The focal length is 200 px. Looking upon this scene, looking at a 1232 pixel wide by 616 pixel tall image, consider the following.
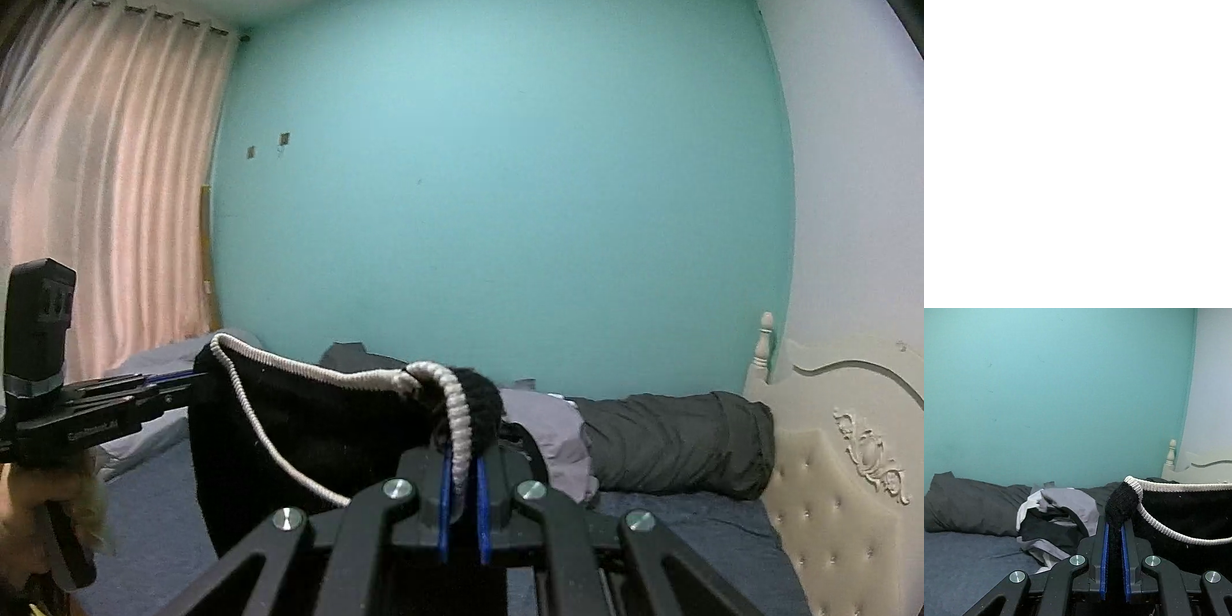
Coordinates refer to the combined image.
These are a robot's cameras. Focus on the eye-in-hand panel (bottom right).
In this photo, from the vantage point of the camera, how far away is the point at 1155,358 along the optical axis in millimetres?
1208

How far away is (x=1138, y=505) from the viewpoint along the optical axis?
0.404 ft

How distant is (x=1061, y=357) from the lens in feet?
3.653

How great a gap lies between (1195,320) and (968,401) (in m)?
1.846

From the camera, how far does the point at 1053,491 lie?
1.070 meters

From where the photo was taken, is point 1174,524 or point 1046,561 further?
point 1046,561

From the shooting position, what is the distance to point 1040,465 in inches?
50.48

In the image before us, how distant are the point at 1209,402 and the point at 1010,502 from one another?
1462mm

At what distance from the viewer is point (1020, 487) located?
3.995 feet

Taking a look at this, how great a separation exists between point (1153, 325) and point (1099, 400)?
748 mm

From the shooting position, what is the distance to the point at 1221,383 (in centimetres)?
99.0

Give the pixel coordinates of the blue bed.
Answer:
(954, 571)

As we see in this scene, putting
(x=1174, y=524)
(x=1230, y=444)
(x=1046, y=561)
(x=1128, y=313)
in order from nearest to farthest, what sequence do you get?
(x=1174, y=524)
(x=1046, y=561)
(x=1230, y=444)
(x=1128, y=313)

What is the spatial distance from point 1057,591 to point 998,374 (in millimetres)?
1265

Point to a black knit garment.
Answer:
(1202,532)

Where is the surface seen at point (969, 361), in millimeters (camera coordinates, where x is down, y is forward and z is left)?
(-632, 994, 721)

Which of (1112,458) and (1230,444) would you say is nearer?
(1230,444)

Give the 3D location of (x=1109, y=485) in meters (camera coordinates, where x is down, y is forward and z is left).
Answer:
(0.162, 1.353, -0.221)

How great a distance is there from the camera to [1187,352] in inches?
48.39
